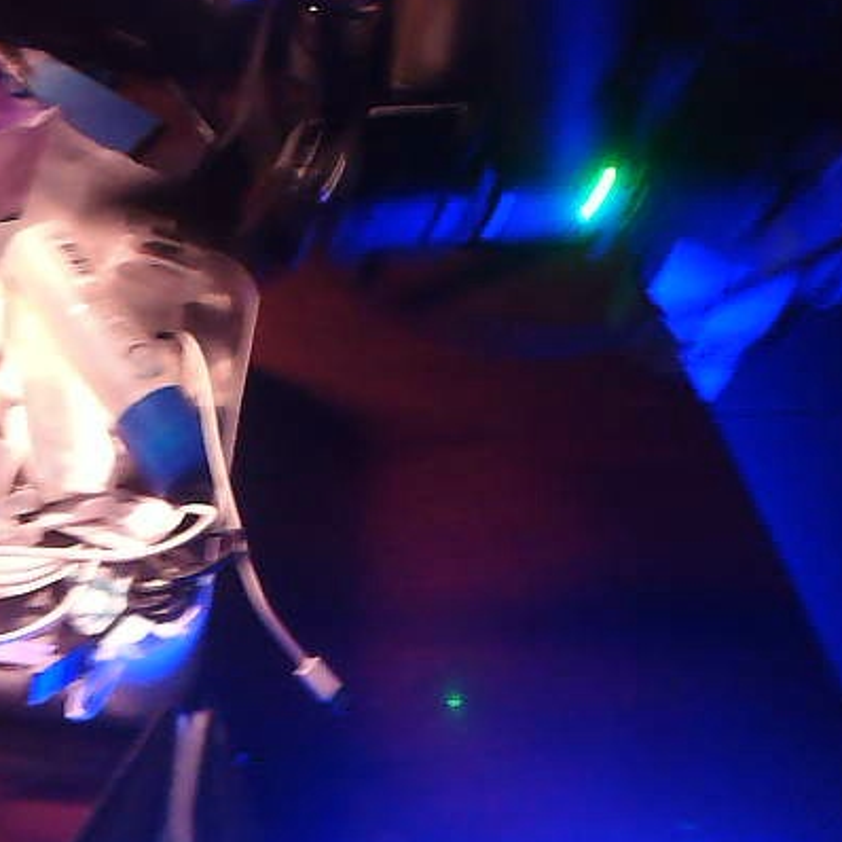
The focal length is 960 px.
how much left or right till im lined up with the liquid glue at 98,341
a: right: 81 millimeters
b: left: 81 millimeters
Answer: b
What distance is the liquid glue at 98,341 from the camera at?
a: 929 millimeters
b: 223 millimeters
c: 1898 millimeters
d: 455 millimeters
Answer: d
